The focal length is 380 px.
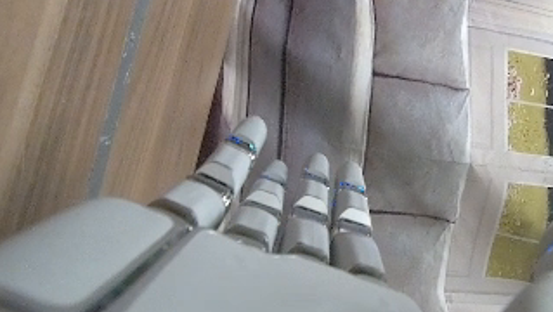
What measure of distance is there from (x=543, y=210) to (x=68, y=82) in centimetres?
56.7

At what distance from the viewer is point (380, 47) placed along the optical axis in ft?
1.710

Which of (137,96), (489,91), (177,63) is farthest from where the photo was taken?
(489,91)

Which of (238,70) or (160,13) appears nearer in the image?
(160,13)

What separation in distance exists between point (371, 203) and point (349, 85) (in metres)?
0.168

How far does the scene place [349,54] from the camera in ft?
1.710

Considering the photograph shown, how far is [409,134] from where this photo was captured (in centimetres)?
51.3

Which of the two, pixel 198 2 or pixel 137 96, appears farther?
pixel 198 2

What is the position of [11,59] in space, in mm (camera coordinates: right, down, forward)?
(-101, -35, 182)

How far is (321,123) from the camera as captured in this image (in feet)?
1.805

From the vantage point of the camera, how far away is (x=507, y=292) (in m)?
0.542

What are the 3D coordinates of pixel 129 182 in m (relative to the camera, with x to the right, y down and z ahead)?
(-0.108, 0.020, 0.331)

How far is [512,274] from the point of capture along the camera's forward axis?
1.749ft

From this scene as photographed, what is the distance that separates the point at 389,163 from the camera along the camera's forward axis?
537 millimetres

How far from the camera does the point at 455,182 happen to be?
0.513 m

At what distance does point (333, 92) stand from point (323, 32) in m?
0.079

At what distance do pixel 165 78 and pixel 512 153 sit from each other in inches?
18.01

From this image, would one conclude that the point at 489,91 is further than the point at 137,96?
Yes

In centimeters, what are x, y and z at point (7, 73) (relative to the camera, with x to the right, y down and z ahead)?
(-10.2, -3.0, 18.2)

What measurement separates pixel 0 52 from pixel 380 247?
0.493m

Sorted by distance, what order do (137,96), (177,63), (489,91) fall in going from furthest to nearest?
(489,91) → (177,63) → (137,96)

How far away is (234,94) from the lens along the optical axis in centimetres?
56.3

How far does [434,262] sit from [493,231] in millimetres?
100
